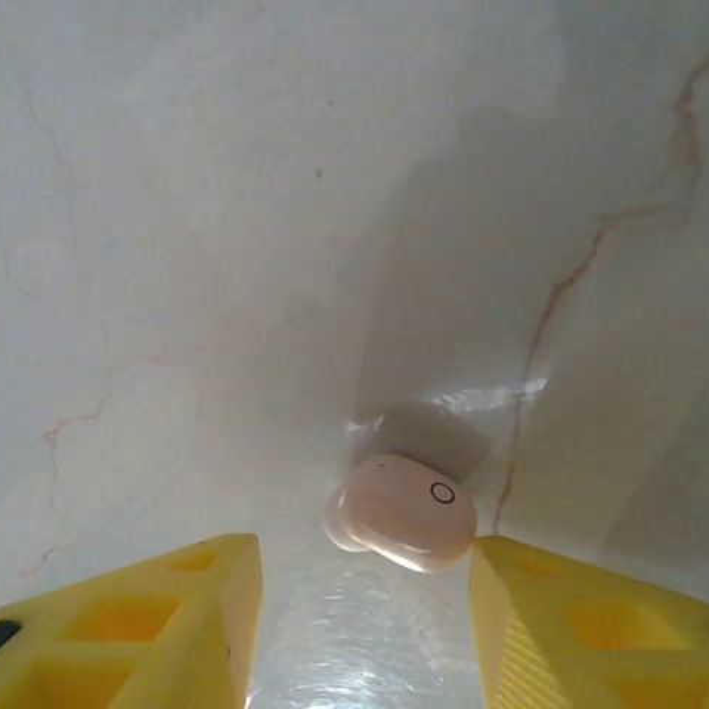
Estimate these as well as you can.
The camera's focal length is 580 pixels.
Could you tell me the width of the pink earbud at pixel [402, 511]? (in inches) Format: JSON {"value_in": 0.6}
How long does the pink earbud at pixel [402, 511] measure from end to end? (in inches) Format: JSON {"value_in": 0.9}
